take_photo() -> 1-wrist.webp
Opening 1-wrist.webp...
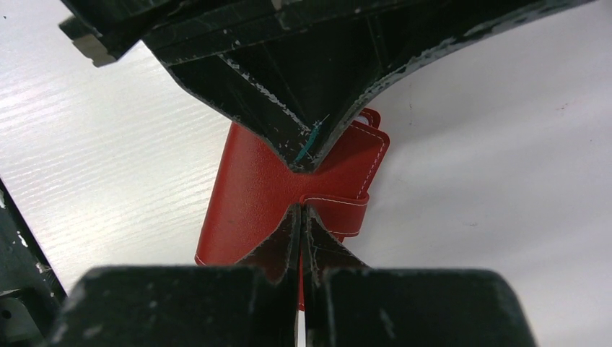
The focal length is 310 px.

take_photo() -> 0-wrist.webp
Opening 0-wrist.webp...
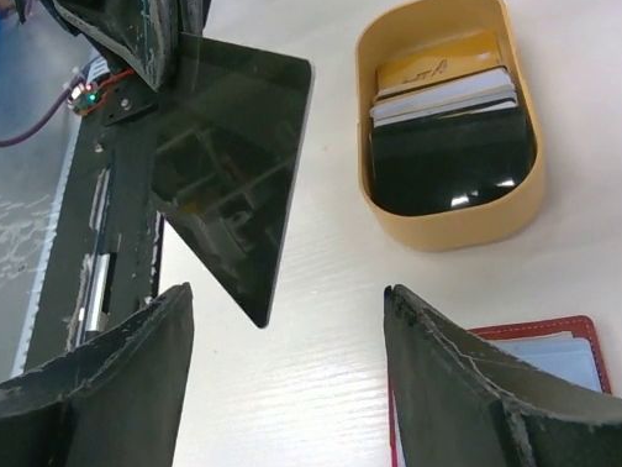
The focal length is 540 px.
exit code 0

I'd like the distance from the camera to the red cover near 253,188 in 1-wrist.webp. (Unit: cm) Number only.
15.9
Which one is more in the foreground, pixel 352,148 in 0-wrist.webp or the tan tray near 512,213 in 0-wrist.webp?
tan tray near 512,213 in 0-wrist.webp
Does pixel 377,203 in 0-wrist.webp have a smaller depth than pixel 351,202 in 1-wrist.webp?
no
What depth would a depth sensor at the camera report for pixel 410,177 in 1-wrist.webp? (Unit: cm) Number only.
17.2
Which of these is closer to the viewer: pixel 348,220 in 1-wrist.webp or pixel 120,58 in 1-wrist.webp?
pixel 120,58 in 1-wrist.webp
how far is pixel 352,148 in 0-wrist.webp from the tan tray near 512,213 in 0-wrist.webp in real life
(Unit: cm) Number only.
14.1
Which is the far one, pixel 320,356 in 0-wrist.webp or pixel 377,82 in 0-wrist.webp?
pixel 377,82 in 0-wrist.webp
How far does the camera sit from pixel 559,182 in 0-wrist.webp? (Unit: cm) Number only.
31.2
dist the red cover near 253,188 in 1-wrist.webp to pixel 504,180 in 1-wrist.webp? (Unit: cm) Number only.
13.6
